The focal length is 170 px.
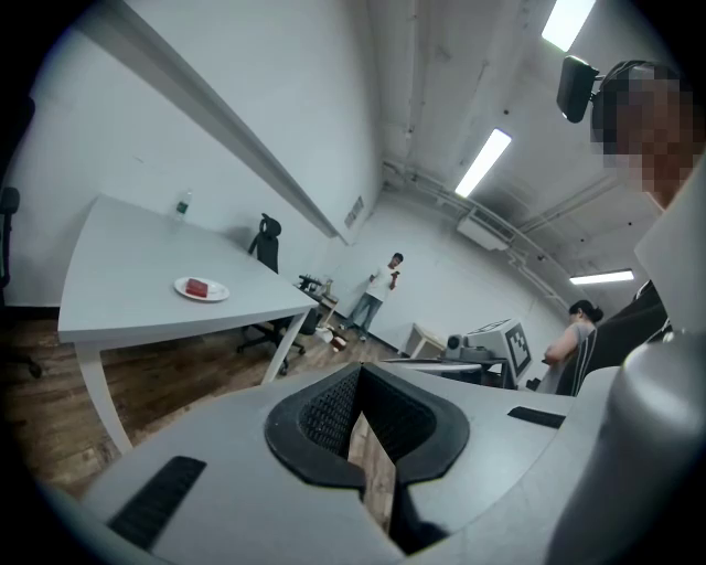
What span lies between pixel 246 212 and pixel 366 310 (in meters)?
2.426

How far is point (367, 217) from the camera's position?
3438mm

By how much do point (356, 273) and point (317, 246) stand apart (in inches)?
43.18

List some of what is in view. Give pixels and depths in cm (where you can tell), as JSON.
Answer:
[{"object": "white wall", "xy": [256, 91]}, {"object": "standing person", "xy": [380, 280], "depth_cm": 281.9}, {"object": "small bottle", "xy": [183, 203]}]

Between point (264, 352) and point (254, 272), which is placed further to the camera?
point (264, 352)

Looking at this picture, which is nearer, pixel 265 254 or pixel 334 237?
pixel 265 254

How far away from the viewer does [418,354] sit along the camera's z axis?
3.080m

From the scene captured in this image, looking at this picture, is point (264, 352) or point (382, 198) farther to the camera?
point (382, 198)

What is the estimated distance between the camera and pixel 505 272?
2.836 m

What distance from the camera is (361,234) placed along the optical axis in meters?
3.441

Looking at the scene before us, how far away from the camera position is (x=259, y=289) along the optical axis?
659mm

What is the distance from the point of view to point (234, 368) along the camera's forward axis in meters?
0.956

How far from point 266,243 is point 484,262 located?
12.475ft

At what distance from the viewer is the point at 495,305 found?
9.303ft

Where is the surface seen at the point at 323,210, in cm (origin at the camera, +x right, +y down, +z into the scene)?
(-38.7, -87.8, 193.6)

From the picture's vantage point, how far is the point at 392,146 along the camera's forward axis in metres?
2.143

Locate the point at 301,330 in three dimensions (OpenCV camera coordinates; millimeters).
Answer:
(-415, 380, 1229)

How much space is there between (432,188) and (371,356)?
10.152ft
